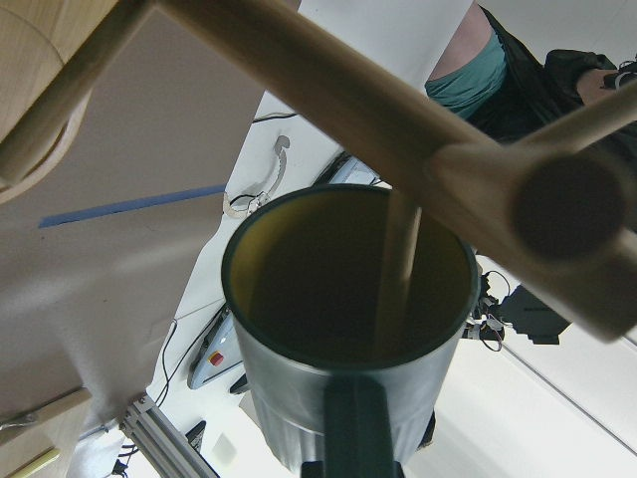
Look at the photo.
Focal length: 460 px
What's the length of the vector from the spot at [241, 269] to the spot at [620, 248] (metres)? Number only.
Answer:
0.112
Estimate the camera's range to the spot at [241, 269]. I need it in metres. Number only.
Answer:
0.162
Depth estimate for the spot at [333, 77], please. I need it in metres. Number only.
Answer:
0.125
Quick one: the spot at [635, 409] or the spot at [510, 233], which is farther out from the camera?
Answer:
spot at [635, 409]
